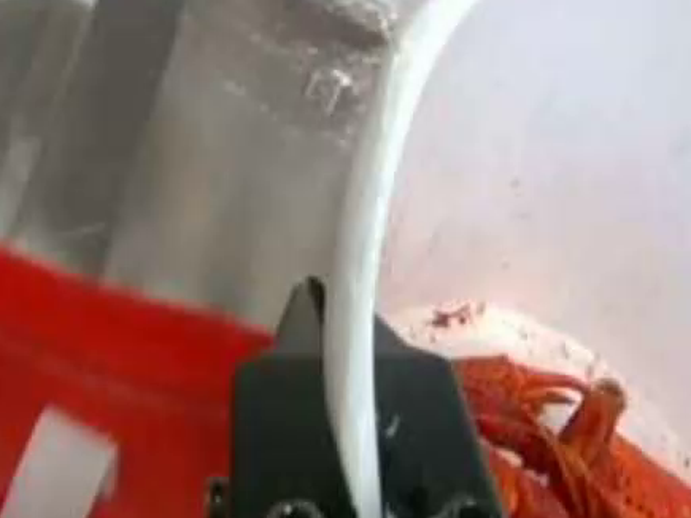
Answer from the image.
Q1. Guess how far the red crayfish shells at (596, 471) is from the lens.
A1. Around 21.9 cm.

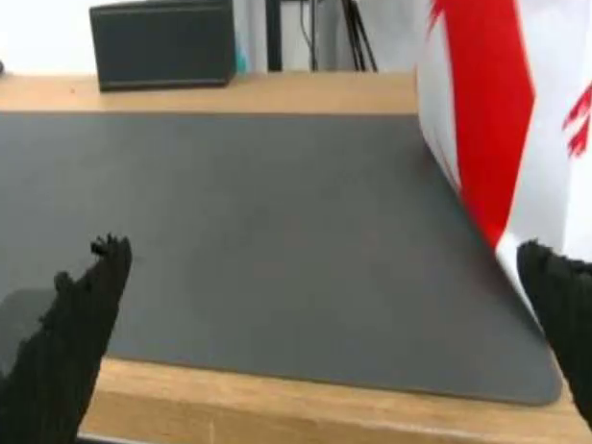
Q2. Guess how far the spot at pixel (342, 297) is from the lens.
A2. Around 25.1 cm.

